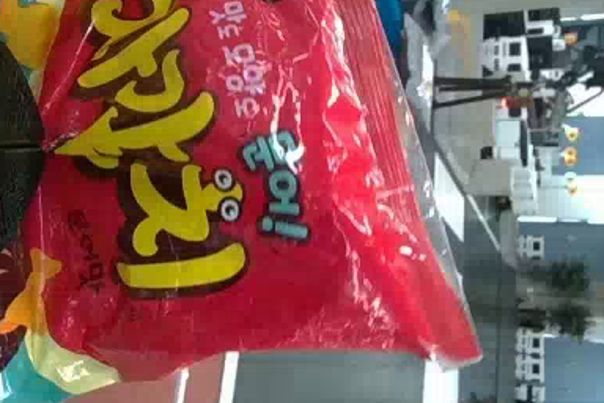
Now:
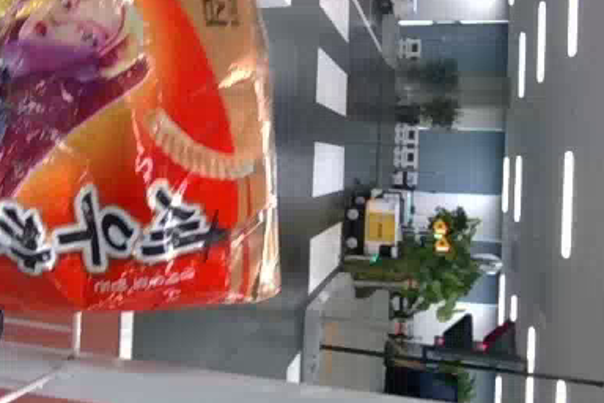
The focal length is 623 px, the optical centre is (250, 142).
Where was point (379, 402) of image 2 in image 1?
out of view
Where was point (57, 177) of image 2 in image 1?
out of view
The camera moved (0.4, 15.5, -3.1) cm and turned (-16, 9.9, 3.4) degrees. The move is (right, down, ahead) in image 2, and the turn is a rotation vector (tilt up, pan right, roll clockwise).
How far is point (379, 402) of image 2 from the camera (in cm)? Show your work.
Match in image 1: out of view, so can't triangulate
Estimated depth: about 22.0 cm
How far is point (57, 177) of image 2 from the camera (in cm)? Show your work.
Match in image 1: out of view, so can't triangulate
Estimated depth: about 21.3 cm
